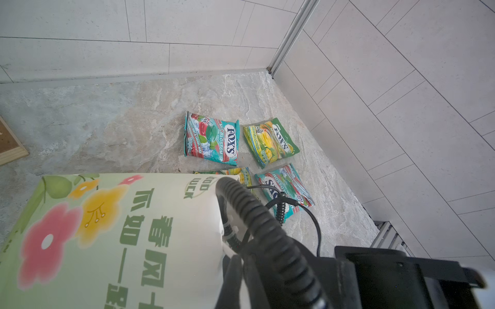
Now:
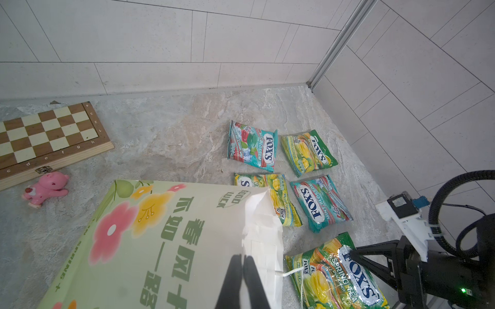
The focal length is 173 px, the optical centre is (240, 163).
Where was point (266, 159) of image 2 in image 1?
[228, 153]
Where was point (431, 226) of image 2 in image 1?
moved
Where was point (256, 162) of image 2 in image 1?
[217, 157]
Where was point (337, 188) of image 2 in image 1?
[299, 176]
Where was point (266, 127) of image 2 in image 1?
[227, 117]
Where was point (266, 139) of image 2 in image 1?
[227, 131]
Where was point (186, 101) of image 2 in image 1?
[129, 90]
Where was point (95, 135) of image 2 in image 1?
out of view
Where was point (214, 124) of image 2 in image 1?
[167, 116]
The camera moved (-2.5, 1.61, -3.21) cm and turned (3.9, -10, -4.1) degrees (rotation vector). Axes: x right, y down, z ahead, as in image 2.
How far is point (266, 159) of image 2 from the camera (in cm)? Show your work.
In image 1: (228, 153)
Lens distortion: small
With the camera's turn undone = (228, 153) rotated by (-3.9, 10, 4.1) degrees = (259, 165)
Disparity in x = 259 - 266 = -7 px, too small to triangulate
Depth by eye ~ 50.1 cm
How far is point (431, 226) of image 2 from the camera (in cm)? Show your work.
In image 1: it moved, so can't triangulate
Depth by eye ~ 25.8 cm
